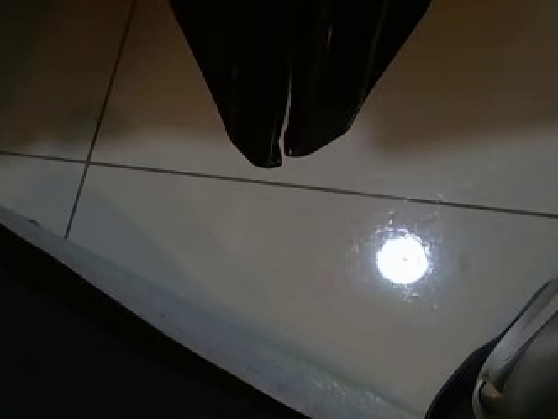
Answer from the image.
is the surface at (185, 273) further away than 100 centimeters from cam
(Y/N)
N
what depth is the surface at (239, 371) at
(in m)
0.572 meters
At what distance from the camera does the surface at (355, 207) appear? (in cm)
63.6 centimeters
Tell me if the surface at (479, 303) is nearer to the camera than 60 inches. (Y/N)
Y
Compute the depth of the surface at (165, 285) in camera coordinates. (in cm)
62.2 centimeters
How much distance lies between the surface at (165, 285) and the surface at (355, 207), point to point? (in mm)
189 millimeters
